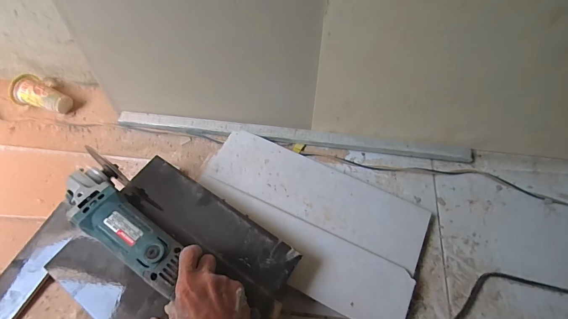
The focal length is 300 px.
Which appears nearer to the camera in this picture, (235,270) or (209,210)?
(235,270)

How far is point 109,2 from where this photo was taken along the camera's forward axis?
0.497m

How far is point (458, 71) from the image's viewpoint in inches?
19.31

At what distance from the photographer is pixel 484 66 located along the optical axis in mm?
479

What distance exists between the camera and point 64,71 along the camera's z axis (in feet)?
2.246

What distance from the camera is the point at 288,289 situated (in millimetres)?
487

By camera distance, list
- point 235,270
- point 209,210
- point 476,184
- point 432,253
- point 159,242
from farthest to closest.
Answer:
point 476,184, point 432,253, point 209,210, point 235,270, point 159,242

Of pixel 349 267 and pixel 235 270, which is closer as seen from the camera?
pixel 235 270

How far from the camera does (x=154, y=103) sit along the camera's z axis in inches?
25.40

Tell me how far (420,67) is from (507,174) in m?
0.301

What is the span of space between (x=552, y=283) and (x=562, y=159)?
255mm

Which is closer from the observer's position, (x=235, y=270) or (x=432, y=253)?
(x=235, y=270)

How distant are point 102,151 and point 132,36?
23.8cm

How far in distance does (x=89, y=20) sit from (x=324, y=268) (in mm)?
569

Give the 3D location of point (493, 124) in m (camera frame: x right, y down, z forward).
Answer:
(0.384, -0.064, 0.559)

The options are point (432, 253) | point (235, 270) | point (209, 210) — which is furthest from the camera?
point (432, 253)

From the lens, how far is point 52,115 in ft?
2.169

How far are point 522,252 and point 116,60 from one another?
0.816m

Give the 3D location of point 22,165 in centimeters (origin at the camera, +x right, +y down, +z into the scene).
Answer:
(-51.6, 1.2, 60.0)

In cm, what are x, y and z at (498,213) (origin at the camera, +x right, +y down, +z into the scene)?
(40.0, 10.1, 56.7)

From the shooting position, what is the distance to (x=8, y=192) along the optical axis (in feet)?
1.885

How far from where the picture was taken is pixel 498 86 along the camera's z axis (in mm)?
502

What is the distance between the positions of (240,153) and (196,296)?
303 millimetres
